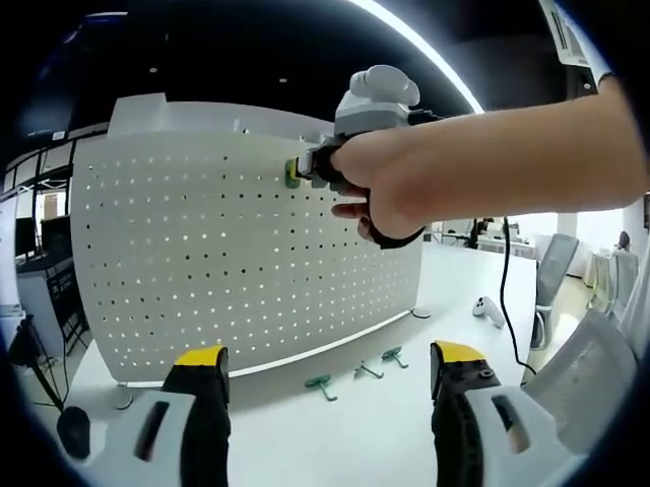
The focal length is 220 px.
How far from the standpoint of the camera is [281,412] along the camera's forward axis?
22.6cm

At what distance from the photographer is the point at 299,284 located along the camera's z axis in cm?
33.6

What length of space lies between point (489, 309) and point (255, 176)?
24.46 inches

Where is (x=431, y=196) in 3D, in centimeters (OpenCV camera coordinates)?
(5.7, -2.9, 10.6)

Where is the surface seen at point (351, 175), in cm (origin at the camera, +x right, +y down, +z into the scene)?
(1.8, -5.4, 15.3)

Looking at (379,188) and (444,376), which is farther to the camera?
(379,188)

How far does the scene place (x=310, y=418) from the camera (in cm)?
22.0

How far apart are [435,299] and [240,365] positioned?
0.591 meters

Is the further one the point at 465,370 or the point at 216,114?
the point at 216,114

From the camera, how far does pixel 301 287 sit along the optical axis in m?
0.340

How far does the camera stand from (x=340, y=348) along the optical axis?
0.395m

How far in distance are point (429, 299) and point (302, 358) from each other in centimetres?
46.2

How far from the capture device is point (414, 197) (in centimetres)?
11.1

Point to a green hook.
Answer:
(293, 175)

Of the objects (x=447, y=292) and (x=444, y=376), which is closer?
(x=444, y=376)

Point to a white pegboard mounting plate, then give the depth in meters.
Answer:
(233, 254), 0.270 meters

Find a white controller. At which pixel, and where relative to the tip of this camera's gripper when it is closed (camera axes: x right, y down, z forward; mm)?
(486,308), offset (435, 115, 325)

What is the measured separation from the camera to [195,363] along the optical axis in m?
0.079

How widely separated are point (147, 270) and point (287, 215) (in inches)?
8.50

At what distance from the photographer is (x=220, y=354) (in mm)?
93
